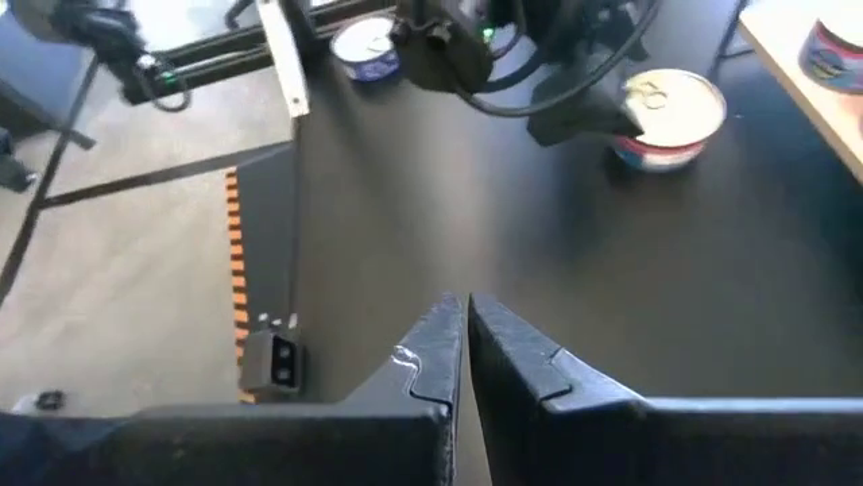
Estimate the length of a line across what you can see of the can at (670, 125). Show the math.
Actual span ≈ 9.1 cm
Edge pixels: (663, 170), (680, 71)
Span in pixels = √((680 - 663)² + (170 - 71)²) = 100 px
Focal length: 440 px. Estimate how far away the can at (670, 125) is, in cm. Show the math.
Depth = focal length · actual span / span in pixels = 440 · 9.1 / 100 = 40.0 cm
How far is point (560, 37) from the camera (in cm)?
30.4
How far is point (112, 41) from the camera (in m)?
0.57
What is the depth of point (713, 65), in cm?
44.6
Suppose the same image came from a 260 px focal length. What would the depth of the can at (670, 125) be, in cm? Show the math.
Depth = focal length · actual span / span in pixels = 260 · 9.1 / 100 = 23.7 cm
